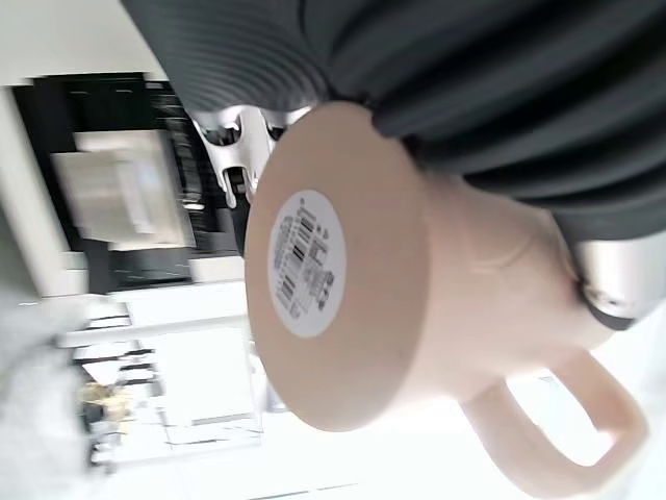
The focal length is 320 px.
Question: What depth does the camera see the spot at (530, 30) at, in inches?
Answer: 1.6 inches

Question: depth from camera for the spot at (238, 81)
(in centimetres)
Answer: 7.9 centimetres

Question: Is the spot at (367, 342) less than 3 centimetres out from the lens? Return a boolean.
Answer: False

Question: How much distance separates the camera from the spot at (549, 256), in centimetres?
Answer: 7.4 centimetres

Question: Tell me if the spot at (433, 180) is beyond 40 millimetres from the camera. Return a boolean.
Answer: True

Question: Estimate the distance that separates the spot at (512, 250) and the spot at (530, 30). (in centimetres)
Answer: 4.0 centimetres

